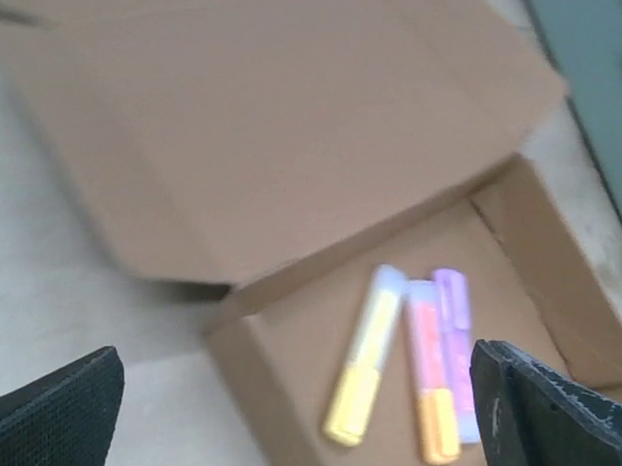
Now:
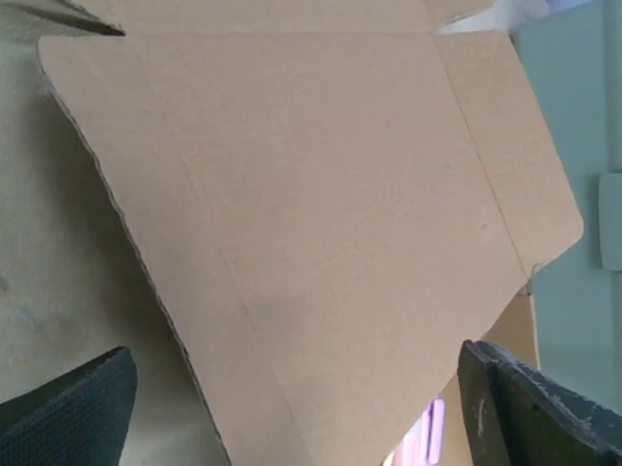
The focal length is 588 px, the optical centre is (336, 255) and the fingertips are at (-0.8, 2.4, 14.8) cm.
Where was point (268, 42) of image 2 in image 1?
[182, 16]
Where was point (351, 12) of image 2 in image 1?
out of view
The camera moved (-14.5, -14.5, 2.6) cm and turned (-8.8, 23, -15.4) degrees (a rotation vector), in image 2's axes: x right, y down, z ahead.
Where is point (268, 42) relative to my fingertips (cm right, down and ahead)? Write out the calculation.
In image 1: (182, 16)
Lens distortion: small
With the camera's turn undone = (182, 16) rotated by (8.8, -23, 15.4) degrees = (-32, -242)
Disparity in x = -32 − 268 = -300 px
Pixels from centre = -32 − 336 = -368 px
Depth = (focal length × move right − pixels from centre × move ahead) ÷ disparity = (588 × (-14.5) − (-368) × 2.6) ÷ (-300) = (-8526 − (-956.8)) ÷ (-300) = -7569.2 ÷ (-300) = 25.2 cm
Right of the camera = (x − centre x) × depth ÷ focal length = (268 − 336) × 25.2 ÷ 588 = -2.9 cm
Down from the camera = (y − centre y) × depth ÷ focal length = (42 − 255) × 25.2 ÷ 588 = -9.1 cm
From the fingertips = (right, down, depth) − fingertips = (-2.9, -9.1, 25.2) − (-0.8, 2.4, 14.8) = (-2.1, -11.5, 10.4) cm
Between the fingers? no
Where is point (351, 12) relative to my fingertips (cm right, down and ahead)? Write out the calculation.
In image 1: out of view, so can't triangulate
Depth ≈ 31.3 cm
Right of the camera = (x − centre x) × depth ÷ focal length = (351 − 336) × 31.3 ÷ 588 = 0.8 cm
Down from the camera = (y − centre y) × depth ÷ focal length = (12 − 255) × 31.3 ÷ 588 = -12.9 cm
From the fingertips = (right, down, depth) − fingertips = (0.8, -12.9, 31.3) − (-0.8, 2.4, 14.8) = (1.6, -15.3, 16.5) cm
Between the fingers? no
